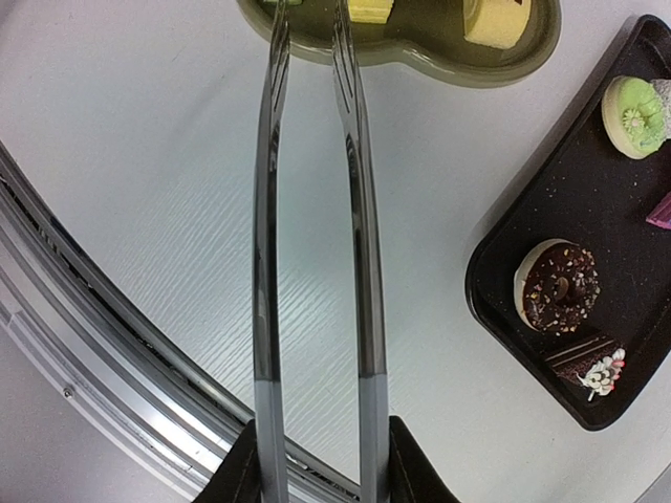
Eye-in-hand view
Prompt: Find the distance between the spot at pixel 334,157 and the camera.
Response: 229 millimeters

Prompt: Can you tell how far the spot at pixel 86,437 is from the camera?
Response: 248 millimeters

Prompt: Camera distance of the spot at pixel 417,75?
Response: 221 millimeters

